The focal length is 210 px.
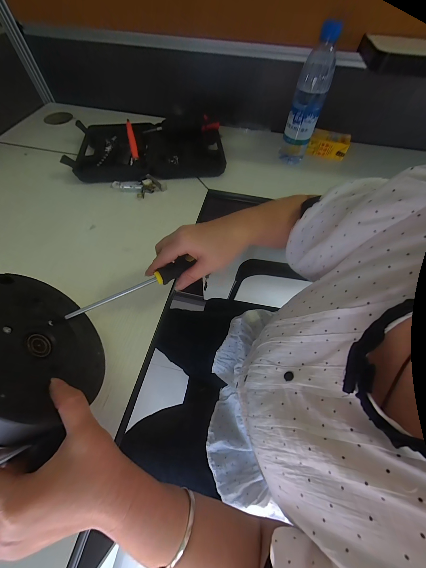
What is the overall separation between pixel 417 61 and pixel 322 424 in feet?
1.87

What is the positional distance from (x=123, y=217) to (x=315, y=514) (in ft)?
1.64

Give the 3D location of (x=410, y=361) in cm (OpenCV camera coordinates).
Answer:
(14.5, 5.7, 15.6)

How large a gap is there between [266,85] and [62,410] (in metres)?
0.70

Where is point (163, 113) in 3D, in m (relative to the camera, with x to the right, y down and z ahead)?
(-0.151, -0.518, 0.641)

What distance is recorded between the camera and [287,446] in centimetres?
20.0

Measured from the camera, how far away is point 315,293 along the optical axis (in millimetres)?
267

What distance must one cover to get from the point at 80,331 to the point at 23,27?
0.86m

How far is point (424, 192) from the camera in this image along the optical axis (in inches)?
7.19

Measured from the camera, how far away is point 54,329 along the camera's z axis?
0.749ft

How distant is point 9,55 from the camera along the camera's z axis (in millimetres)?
580

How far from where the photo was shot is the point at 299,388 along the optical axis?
0.22 meters

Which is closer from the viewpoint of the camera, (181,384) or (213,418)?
(213,418)

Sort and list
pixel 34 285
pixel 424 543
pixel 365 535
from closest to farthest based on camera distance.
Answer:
pixel 424 543 → pixel 365 535 → pixel 34 285

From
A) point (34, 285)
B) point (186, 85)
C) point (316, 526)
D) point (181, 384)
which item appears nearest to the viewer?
point (316, 526)

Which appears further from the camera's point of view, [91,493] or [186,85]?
[186,85]

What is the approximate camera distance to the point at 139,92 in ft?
1.98

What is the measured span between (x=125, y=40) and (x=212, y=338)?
0.78m

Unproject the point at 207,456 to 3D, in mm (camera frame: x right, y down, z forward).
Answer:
(-10, 335, 410)

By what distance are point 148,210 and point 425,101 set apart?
1.979 feet

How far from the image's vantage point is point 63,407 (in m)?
0.17

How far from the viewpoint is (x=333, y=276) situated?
0.843ft
